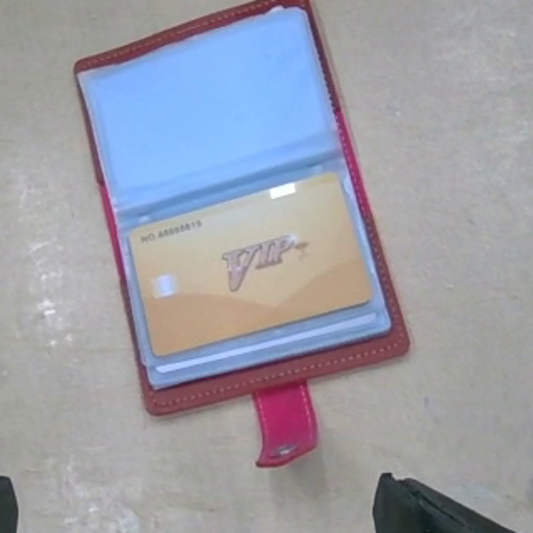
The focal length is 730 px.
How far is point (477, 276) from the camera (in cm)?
27.5
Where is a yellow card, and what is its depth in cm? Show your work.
Pixel: (248, 264)
Edge pixels: (141, 292), (356, 235)
Size in pixels = sqrt((356 - 141)^2 + (292 - 235)^2) = 222 px
Real size ≈ 8.5 cm
Distance = focal length * real size / size in pixels = 730 * 8.5 / 222 = 28.0 cm
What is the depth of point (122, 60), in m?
0.31
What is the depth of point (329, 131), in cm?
28.5
